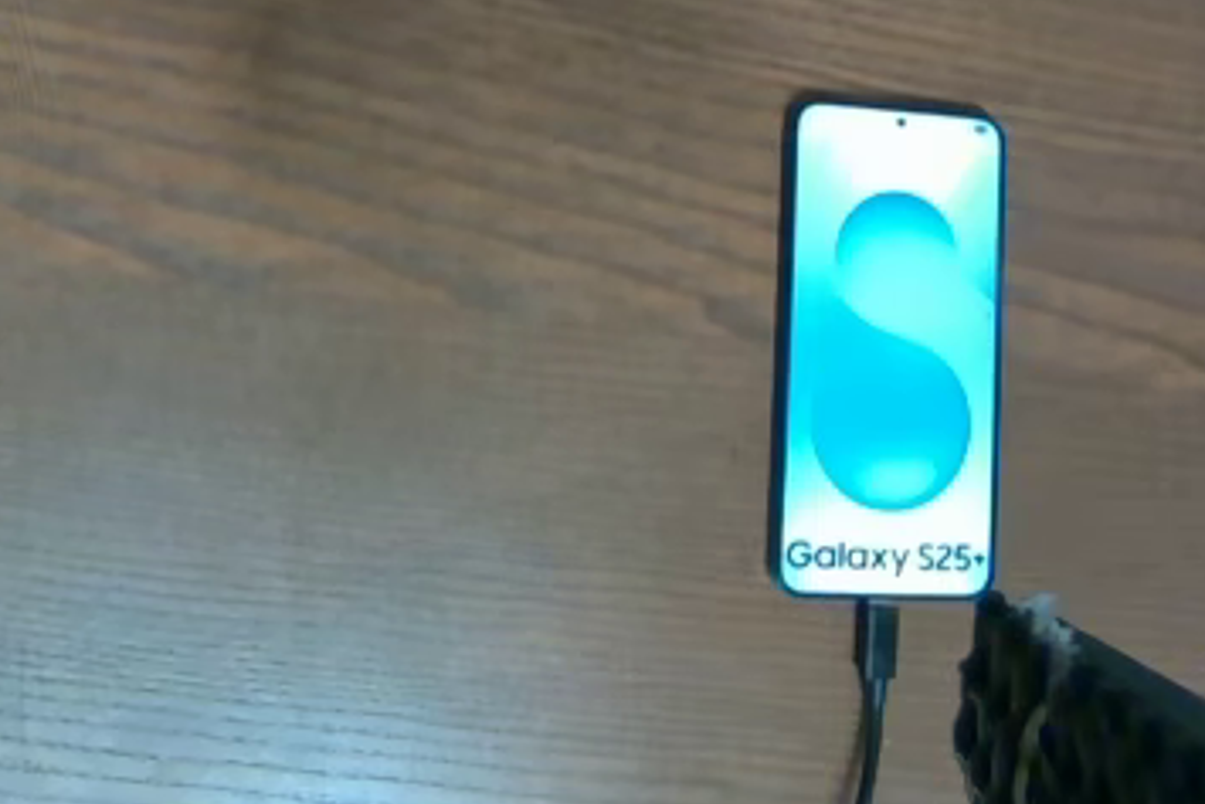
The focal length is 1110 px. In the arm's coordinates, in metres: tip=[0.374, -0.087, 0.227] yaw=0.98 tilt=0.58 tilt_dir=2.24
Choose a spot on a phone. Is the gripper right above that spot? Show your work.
Phone: at (887, 425)
Spot straight below the gripper: (293, 467)
Gap right in the image ~ 0.186 m
Gap up in the image ~ 0.012 m
Image right, in the arm's axes = (cos(yaw), sin(yaw)) = (cos(0.98), sin(0.98)) = (0.557, 0.830)
Image up, in the arm's axes = (-sin(yaw), cos(yaw)) = (-0.830, 0.557)
Move = gap right * image right + gap up * image up = 0.186 * (0.557, 0.830) + 0.012 * (-0.830, 0.557) = (0.094, 0.161) m
Target = tip + move = (0.374, -0.087) + (0.094, 0.161) = (0.468, 0.074) m
Length of the move = sqrt(0.094**2 + 0.161**2) = 0.186 m
Lined up (within 0.02 m)? 0.186 >= 0.02, so no
